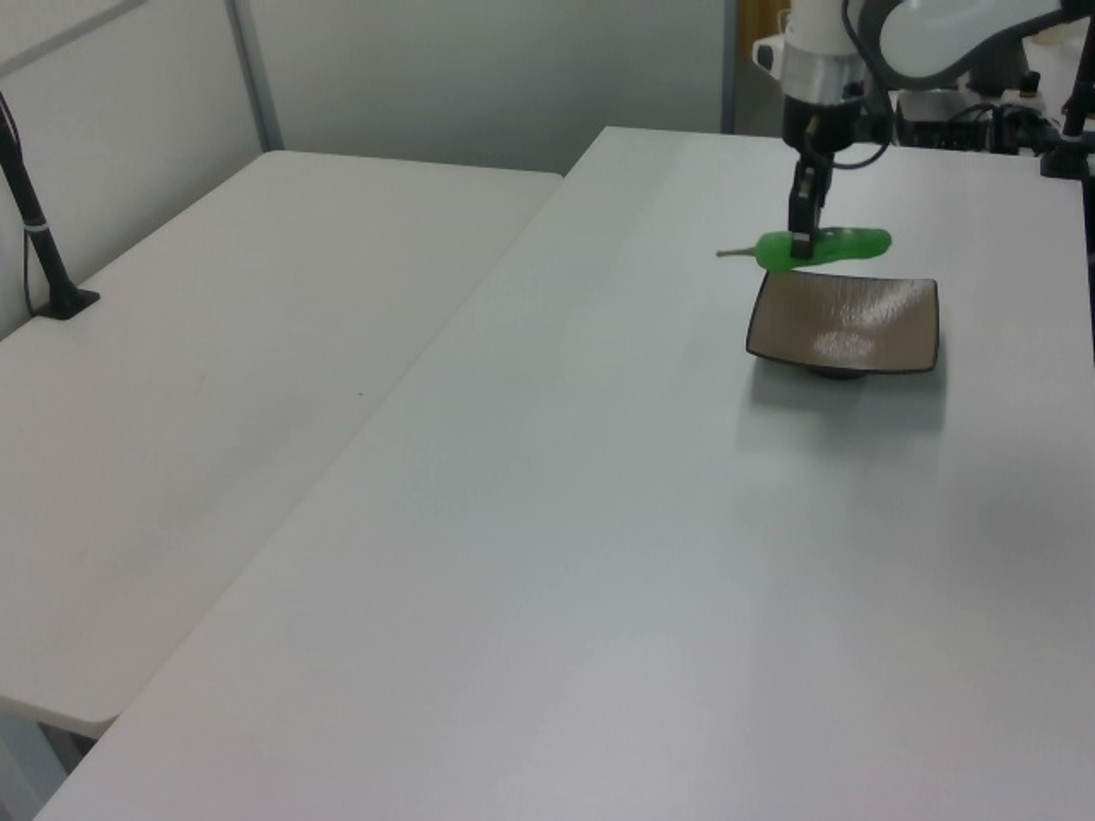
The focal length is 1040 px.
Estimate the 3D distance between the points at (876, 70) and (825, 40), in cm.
8.9
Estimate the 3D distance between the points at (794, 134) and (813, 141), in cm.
2.0
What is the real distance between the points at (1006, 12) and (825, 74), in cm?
18.6
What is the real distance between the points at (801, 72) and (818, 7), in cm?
6.3
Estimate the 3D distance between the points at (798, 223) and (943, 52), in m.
0.264
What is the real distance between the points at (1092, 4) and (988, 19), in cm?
7.5
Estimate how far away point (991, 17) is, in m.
0.826
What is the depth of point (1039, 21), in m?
0.821
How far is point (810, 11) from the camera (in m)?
0.949
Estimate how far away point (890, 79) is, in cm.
88.6
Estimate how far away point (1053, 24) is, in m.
0.822
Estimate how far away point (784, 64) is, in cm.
100.6
